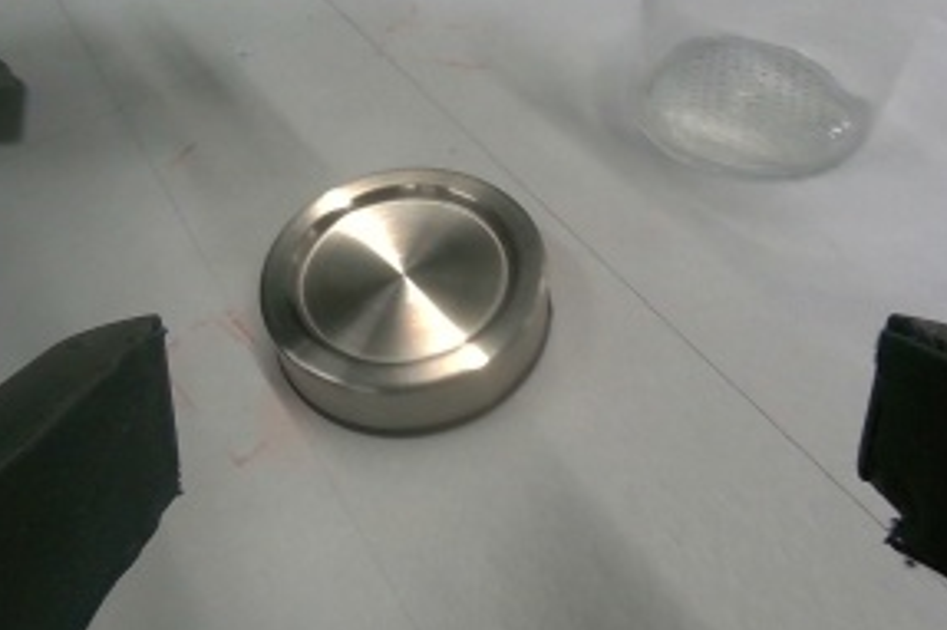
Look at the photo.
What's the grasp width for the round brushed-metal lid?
Maybe 66 millimetres.
